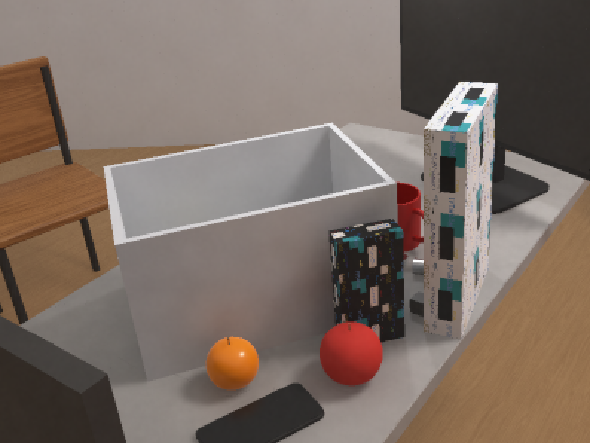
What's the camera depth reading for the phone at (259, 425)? Around 854 millimetres
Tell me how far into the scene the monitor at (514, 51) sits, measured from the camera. Around 1195 millimetres
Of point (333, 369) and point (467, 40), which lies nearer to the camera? Point (333, 369)
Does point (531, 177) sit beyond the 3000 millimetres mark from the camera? No
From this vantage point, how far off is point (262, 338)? Around 982 millimetres
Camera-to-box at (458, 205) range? Around 872 millimetres
